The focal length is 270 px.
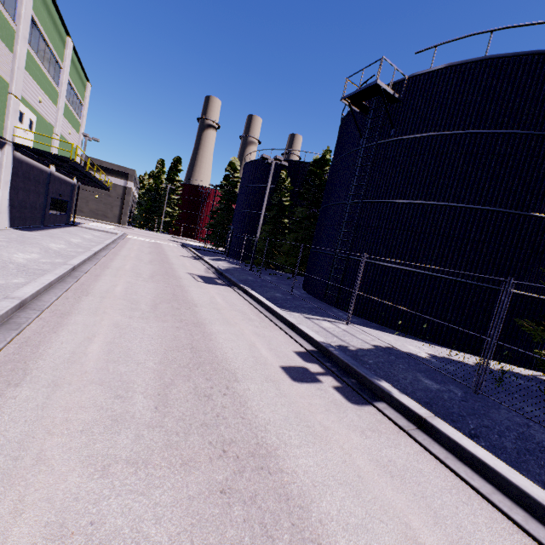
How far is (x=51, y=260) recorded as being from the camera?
12.9 metres

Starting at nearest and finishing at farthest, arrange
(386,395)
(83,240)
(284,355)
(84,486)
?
(84,486) < (386,395) < (284,355) < (83,240)

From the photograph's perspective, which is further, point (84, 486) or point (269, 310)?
point (269, 310)

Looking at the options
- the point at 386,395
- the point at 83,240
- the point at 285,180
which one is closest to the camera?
the point at 386,395

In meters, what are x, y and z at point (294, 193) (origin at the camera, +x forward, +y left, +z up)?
(29.89, -2.38, 8.64)

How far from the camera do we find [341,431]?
4523mm

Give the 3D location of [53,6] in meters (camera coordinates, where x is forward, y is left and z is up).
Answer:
(18.22, 14.66, 17.79)

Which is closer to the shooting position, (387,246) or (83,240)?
(387,246)

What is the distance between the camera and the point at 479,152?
11430mm

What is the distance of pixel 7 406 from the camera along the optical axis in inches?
137

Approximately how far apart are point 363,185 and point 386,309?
681 cm

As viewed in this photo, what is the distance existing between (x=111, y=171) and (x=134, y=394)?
58.4 meters

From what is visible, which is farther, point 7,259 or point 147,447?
point 7,259

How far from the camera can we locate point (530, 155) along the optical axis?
10.8 m

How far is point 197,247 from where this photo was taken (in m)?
37.9

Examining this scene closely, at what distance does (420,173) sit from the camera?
12641 millimetres

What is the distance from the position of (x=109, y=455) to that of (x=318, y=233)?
17367mm

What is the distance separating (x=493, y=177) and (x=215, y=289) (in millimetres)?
13092

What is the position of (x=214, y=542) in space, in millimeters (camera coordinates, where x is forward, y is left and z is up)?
(2482, 531, -2455)

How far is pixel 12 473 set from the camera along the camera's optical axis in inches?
105

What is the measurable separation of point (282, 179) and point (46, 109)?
63.5 ft

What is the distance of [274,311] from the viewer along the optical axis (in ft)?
35.7

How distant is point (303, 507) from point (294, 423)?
143 centimetres
